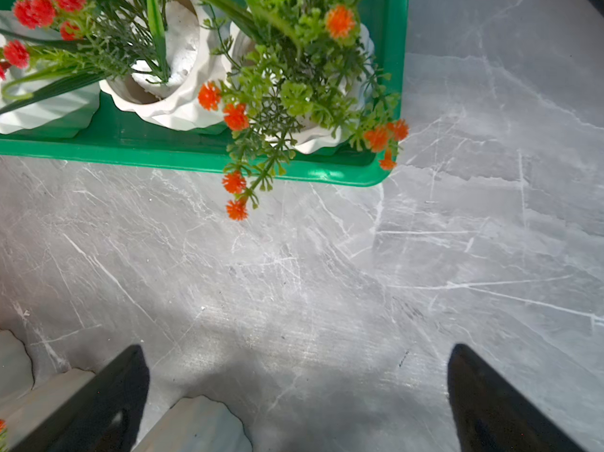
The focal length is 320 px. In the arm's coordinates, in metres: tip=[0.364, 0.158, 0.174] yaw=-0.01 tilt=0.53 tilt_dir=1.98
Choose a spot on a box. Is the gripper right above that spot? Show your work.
Box: at (157, 148)
Spot straight below the gripper: (345, 252)
Error right in the image ≈ -0.123 m
Error up in the image ≈ 0.072 m
Image right, in the arm's axes = (cos(yaw), sin(yaw)) = (cos(-0.01), sin(-0.01)) = (1.000, -0.010)
Image up, in the arm's axes = (-sin(yaw), cos(yaw)) = (0.010, 1.000)
Move = error right · image right + error up · image up = -0.123 · (1.000, -0.010) + 0.072 · (0.010, 1.000) = (-0.122, 0.073) m
New position = tip + move = (0.364, 0.158) + (-0.122, 0.073) = (0.242, 0.231) m
Length of the move = √((-0.122)² + 0.073²) = 0.142 m
Lined up (within 0.02 m)? 0.142 ≥ 0.02, so no
